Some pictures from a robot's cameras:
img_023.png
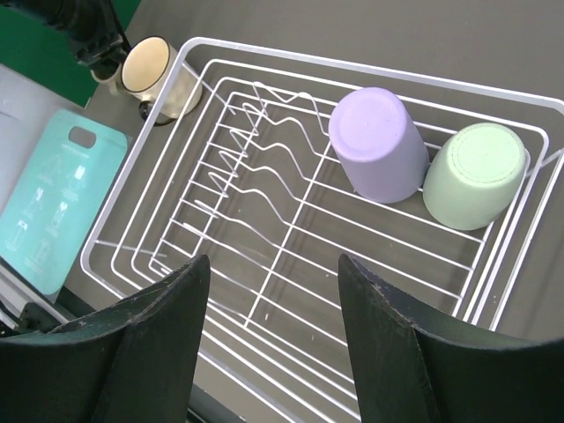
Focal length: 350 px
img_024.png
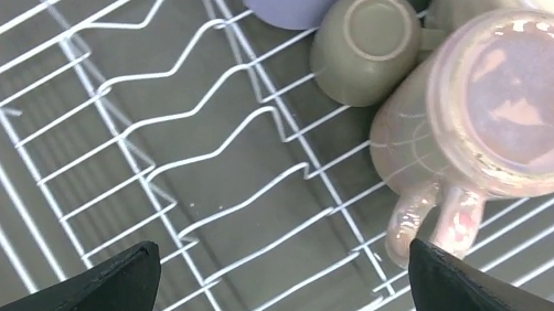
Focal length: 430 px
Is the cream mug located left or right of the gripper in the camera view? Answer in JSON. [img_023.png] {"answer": "left"}
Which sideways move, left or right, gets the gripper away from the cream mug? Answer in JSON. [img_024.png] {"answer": "left"}
